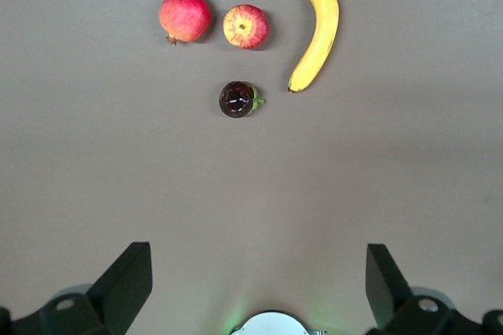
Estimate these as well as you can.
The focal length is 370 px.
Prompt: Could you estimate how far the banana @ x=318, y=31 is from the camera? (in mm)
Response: 581 millimetres.

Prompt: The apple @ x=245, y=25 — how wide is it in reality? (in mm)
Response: 70 millimetres.

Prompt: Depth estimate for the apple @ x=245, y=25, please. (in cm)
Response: 56.0 centimetres.

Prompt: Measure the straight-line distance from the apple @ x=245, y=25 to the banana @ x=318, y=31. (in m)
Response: 0.115 metres.

